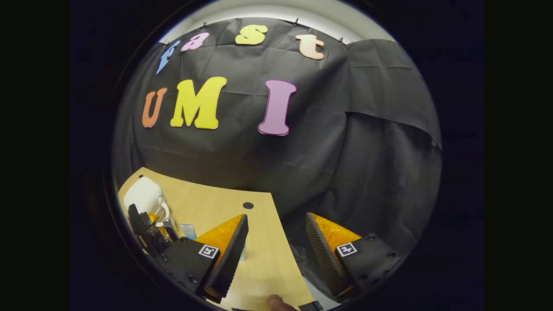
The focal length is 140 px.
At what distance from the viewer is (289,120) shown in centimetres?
73.2

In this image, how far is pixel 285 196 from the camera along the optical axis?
91.5cm

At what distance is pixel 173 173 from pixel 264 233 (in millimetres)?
666

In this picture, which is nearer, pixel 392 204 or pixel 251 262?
pixel 251 262

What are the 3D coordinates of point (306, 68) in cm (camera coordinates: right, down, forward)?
(19.5, -67.0, 61.9)

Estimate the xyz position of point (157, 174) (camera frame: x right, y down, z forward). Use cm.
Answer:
(-78.9, 4.6, 72.0)

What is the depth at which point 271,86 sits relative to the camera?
24.80 inches

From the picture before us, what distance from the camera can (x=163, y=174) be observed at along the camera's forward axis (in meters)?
0.706

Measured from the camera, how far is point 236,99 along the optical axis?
0.631 meters

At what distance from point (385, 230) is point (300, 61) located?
127.6cm

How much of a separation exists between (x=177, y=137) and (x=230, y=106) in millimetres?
358

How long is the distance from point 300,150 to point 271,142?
178mm

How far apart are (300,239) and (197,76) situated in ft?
5.074

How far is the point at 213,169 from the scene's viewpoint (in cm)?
75.4

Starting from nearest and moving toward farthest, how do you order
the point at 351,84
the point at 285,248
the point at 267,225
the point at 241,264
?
the point at 241,264
the point at 285,248
the point at 267,225
the point at 351,84

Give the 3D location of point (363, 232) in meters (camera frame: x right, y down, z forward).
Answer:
(0.607, 0.490, 0.724)

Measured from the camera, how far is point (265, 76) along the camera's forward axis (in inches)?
23.85

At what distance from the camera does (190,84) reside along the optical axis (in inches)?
21.71

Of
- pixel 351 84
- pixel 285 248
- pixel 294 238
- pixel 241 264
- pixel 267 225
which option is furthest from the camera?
pixel 294 238

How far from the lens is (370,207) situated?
715 mm

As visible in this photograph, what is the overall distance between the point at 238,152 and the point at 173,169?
43.0cm

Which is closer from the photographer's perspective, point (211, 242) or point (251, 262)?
point (211, 242)

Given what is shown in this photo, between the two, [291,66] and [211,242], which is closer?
[211,242]
